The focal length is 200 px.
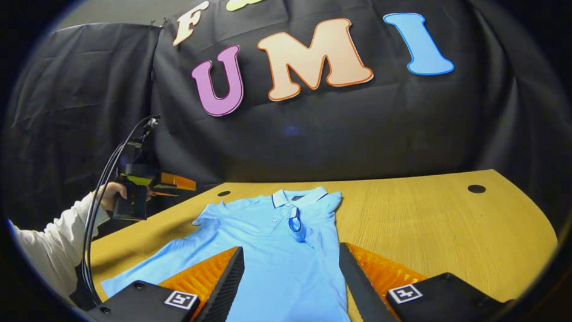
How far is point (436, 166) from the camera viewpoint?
48.5cm

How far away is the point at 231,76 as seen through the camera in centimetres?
67.5

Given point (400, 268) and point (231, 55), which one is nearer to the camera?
point (400, 268)

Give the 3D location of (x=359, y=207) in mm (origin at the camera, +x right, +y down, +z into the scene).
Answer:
(170, 122, 417)

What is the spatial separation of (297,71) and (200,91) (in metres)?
0.447

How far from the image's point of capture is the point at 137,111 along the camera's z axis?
2.593 ft

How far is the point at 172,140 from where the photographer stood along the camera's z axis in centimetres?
89.7

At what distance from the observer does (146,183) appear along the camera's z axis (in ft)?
0.986

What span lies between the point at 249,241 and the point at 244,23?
0.873 meters

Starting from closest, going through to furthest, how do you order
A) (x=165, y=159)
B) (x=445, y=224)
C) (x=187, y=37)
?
(x=445, y=224) < (x=187, y=37) < (x=165, y=159)

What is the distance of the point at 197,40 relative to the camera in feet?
2.260

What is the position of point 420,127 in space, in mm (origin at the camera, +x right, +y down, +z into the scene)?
(407, -118, 477)

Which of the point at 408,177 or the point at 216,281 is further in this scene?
the point at 408,177

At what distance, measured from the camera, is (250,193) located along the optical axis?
68.6cm

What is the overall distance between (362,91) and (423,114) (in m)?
0.210

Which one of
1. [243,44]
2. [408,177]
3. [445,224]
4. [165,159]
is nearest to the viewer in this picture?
[445,224]

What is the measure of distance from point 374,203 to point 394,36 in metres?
0.586

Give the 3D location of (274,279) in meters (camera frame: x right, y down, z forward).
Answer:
(-0.018, 0.199, 0.237)

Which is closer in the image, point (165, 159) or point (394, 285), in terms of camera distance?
point (394, 285)

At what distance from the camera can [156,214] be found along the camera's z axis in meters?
0.545

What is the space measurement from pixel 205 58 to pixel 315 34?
49.7 cm

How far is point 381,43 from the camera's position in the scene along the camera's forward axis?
44.9cm

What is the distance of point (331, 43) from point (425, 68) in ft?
1.047
